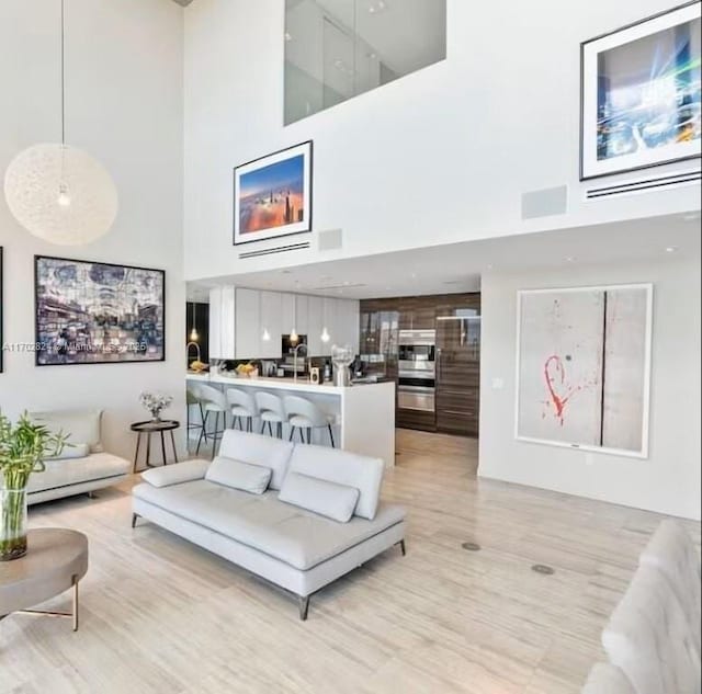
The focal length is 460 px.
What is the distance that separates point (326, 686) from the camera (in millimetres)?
2176

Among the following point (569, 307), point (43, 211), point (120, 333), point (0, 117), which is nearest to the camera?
point (569, 307)

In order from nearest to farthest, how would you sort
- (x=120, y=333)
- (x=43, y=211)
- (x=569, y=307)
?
1. (x=569, y=307)
2. (x=43, y=211)
3. (x=120, y=333)

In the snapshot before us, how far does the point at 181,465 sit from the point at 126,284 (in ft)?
9.32

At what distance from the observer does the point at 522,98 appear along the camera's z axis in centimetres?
354

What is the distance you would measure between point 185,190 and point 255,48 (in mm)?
2003

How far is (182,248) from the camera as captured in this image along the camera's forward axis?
643 centimetres

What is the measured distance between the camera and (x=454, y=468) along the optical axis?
598 centimetres

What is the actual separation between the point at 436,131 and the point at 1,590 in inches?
170

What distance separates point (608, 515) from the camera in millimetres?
3430

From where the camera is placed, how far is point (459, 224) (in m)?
3.89

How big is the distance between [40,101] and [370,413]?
5141 mm

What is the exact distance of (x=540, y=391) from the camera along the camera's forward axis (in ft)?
15.0

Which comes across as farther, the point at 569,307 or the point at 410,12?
the point at 410,12

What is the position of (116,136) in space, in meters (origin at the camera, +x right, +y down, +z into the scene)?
(-2.89, -2.60, 5.67)

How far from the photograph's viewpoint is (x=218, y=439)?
24.0ft

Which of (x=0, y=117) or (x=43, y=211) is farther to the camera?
(x=0, y=117)

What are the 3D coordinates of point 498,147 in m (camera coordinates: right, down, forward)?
(1.18, -1.59, 3.67)

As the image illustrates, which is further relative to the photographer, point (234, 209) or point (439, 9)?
point (234, 209)

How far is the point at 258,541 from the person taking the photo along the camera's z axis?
2871 millimetres

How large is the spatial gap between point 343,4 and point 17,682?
21.6 feet

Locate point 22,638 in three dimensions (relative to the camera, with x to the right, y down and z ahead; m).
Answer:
(-1.79, 1.59, 2.50)

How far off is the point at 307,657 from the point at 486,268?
4174 mm
